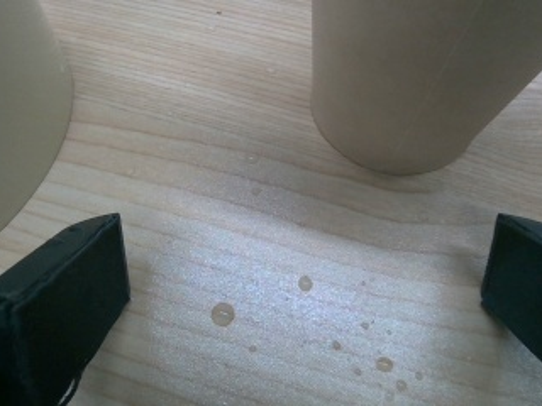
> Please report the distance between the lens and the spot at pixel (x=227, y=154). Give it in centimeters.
That's 11.7 cm.
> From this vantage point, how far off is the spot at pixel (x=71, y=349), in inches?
Approximately 2.6 in.
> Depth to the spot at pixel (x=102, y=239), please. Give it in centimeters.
About 7.3 cm from the camera.
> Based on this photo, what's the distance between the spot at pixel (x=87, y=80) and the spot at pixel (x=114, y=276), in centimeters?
Somewhere around 8.6 cm.
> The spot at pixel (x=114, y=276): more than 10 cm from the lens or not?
no
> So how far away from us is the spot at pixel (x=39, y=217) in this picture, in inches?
4.2 in or so.
